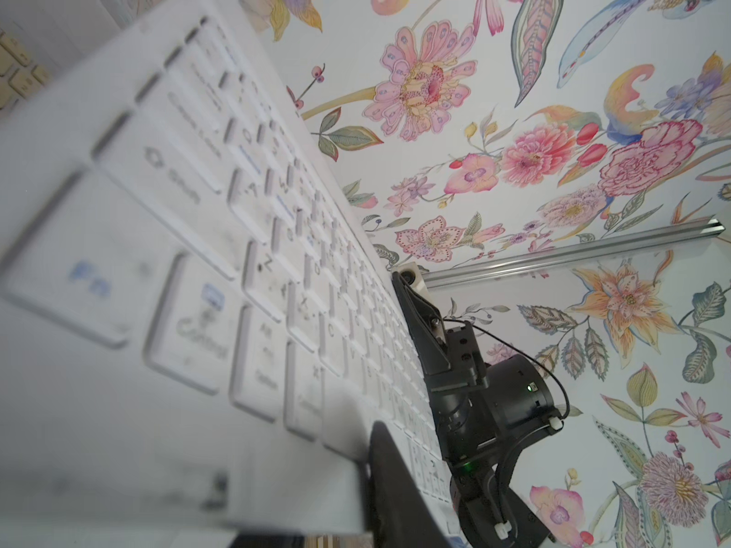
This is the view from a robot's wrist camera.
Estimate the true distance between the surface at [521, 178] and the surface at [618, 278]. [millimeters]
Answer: 394 mm
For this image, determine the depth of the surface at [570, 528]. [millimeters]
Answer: 592 mm
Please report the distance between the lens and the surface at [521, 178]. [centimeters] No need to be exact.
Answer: 58 cm
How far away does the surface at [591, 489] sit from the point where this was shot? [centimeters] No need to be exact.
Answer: 61 cm
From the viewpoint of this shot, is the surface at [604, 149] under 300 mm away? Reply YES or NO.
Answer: NO
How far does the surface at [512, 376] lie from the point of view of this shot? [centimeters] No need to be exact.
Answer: 30 cm
